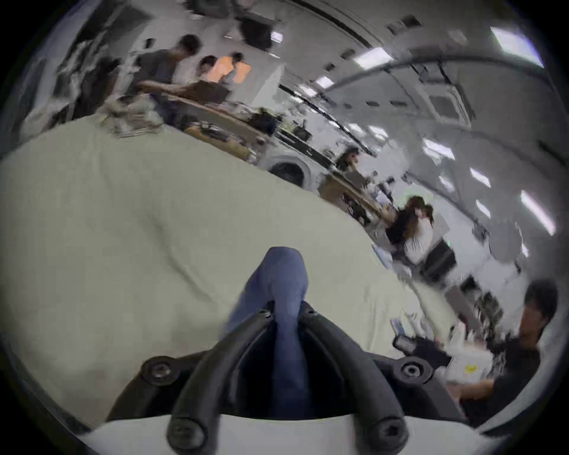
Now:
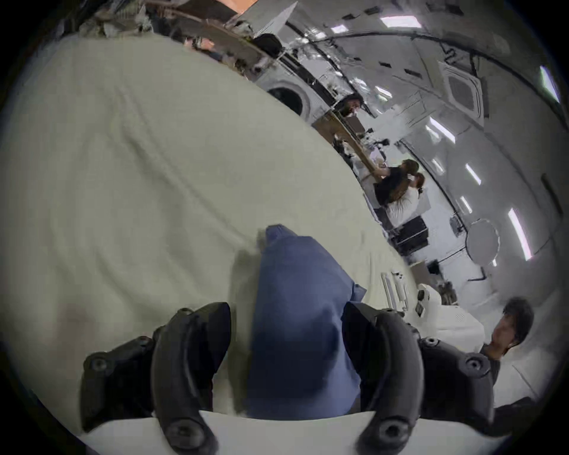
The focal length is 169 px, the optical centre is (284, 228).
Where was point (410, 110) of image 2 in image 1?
[405, 141]
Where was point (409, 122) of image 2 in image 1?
[407, 152]
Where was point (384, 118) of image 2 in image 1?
[384, 156]
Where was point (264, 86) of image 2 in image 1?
[266, 165]
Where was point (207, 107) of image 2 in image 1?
[223, 223]
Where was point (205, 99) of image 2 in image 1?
[220, 213]
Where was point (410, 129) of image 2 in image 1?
[410, 159]
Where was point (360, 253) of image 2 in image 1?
[361, 310]
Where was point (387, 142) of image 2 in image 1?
[392, 179]
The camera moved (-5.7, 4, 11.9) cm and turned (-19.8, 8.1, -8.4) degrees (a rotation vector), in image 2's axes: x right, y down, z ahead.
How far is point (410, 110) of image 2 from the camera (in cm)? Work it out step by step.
Same point in image 1: (405, 141)
Lens distortion: too large to triangulate
Depth ≈ 419.2 cm
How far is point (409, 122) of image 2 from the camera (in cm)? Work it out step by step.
Same point in image 1: (407, 152)
Lens distortion: too large to triangulate
Depth ≈ 452.6 cm
